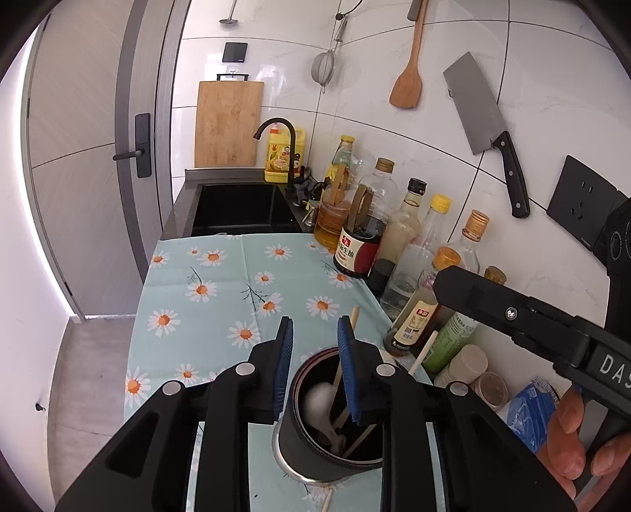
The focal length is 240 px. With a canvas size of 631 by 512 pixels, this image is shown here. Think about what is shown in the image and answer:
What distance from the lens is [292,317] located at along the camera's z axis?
42.1 centimetres

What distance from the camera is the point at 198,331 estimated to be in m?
0.35

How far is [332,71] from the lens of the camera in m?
0.65

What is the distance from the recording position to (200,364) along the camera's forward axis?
0.31 meters

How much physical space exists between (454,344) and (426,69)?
52.6cm

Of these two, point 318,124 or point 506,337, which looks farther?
point 318,124

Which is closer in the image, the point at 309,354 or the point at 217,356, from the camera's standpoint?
the point at 217,356

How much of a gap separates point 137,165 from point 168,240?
1.897 ft

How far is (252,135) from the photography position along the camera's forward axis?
855 mm

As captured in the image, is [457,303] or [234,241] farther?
[234,241]

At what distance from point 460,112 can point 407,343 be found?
1.319 feet

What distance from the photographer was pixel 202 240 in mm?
552

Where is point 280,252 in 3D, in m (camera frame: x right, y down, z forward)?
(-0.086, -0.027, 0.571)

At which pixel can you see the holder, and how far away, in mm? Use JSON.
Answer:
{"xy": [299, 445], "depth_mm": 137}

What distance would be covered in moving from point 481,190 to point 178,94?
1.02m

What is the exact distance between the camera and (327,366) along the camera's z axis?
192 millimetres

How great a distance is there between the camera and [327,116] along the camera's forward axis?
804mm

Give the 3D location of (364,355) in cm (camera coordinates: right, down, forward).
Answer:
(1.8, 3.5, 8.8)
